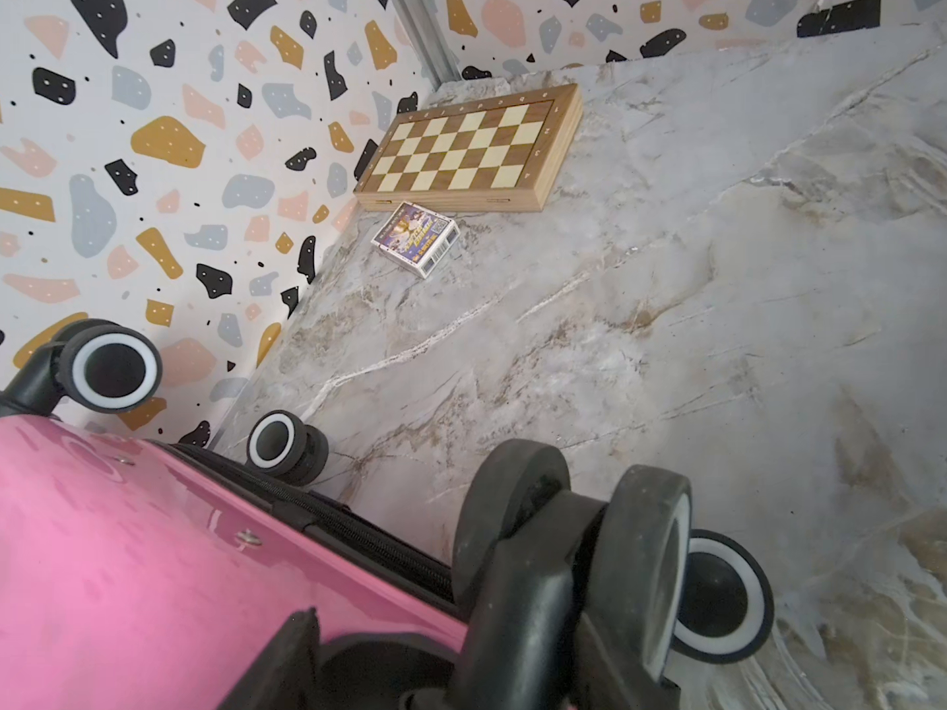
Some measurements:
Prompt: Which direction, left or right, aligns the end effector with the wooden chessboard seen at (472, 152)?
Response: Right.

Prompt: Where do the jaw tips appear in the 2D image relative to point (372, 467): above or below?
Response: In the 2D image, the jaw tips are below point (372, 467).

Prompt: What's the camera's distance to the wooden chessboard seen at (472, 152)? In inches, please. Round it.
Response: Maybe 18 in.

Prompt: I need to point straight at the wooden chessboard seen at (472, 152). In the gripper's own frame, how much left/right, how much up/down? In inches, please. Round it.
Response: The alignment correction needed for the wooden chessboard seen at (472, 152) in the end effector's frame is 1 in to the right and 3 in up.

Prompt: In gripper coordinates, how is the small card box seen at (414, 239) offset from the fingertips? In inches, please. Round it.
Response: The small card box seen at (414, 239) is 1 in to the left, 0 in up and 16 in forward.

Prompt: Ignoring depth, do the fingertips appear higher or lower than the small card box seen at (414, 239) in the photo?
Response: In the photo, the fingertips appear lower than the small card box seen at (414, 239).

